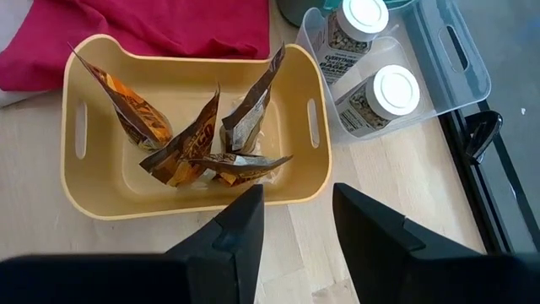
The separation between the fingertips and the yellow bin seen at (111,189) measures 21 centimeters.
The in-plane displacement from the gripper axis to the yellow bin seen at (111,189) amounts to 15 centimeters left and 6 centimeters down.
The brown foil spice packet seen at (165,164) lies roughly 10 centimeters from the fingertips.
